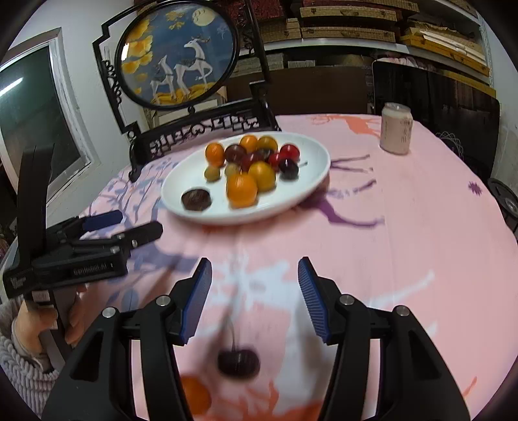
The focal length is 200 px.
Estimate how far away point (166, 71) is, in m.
0.346
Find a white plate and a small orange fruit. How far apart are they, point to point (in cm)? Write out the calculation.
White plate: pixel (186, 176), depth: about 33.3 cm
Small orange fruit: pixel (242, 186), depth: about 22.7 cm
Offset in the image plane: about 11.2 cm
Depth offset = 33.3 - 22.7 = 10.6 cm
Straight-line distance = sqrt(offset in the image plane^2 + depth offset^2) = sqrt(11.2^2 + 10.6^2) = 15.4 cm
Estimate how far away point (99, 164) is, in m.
0.992
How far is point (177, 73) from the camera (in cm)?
35.7
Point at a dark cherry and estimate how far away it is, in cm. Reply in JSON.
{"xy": [240, 364], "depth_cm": 10.8}
